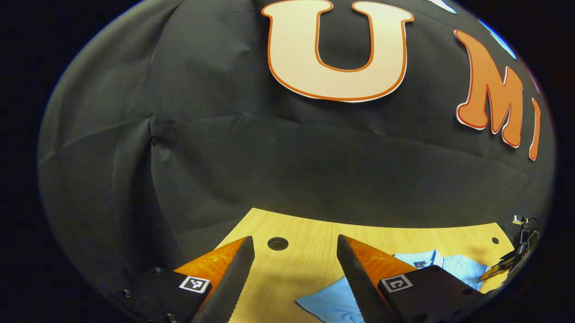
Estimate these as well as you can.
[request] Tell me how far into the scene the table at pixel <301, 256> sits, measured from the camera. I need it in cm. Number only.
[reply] 34.4
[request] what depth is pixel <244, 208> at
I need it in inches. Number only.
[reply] 19.2
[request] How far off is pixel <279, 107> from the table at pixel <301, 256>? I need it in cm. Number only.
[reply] 38.5
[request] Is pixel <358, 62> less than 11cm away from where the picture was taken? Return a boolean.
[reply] false
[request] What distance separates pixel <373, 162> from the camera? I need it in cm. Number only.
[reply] 34.1
